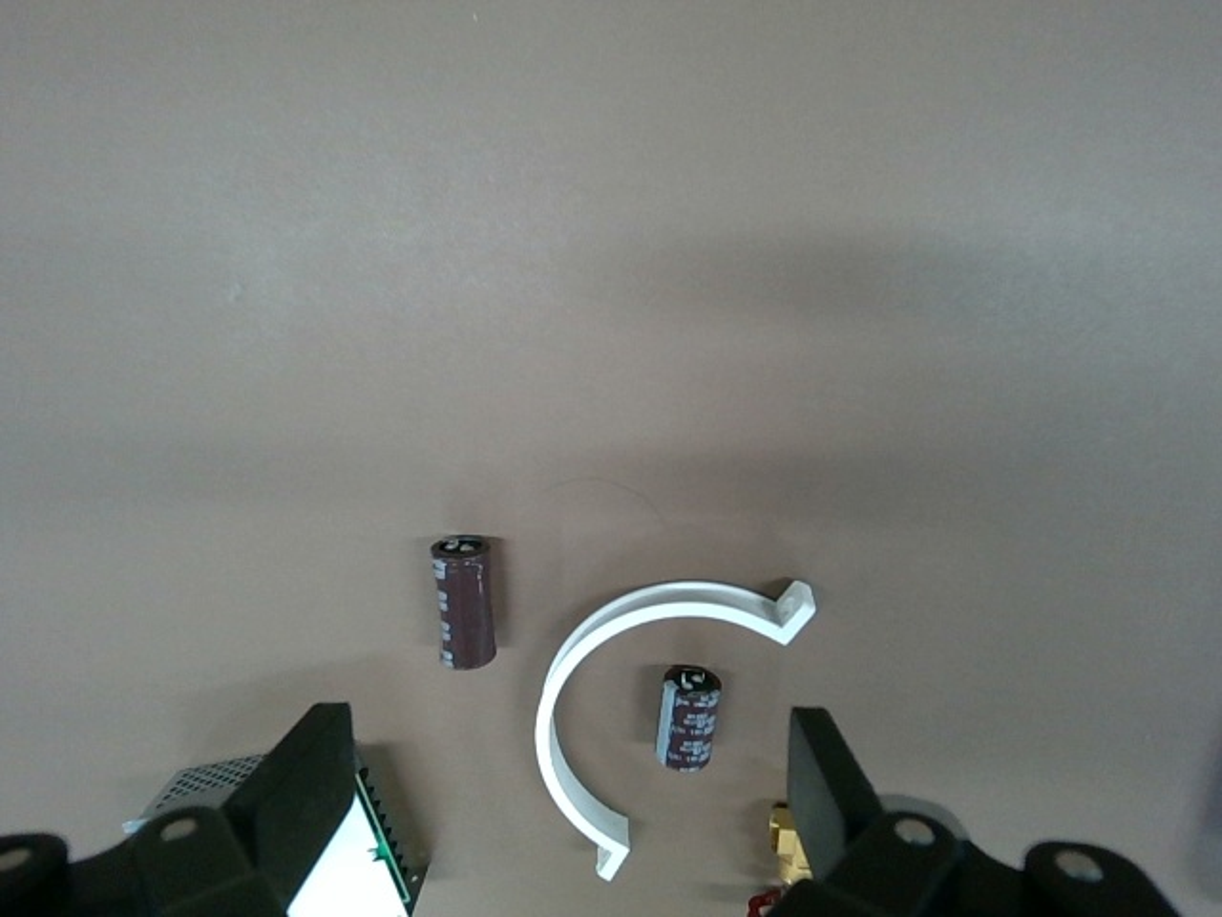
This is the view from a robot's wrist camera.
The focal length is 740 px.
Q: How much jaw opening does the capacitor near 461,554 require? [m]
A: Approximately 0.024 m.
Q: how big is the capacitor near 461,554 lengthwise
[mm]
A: Approximately 66 mm.
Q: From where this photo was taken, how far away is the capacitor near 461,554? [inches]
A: Approximately 14.1 in.
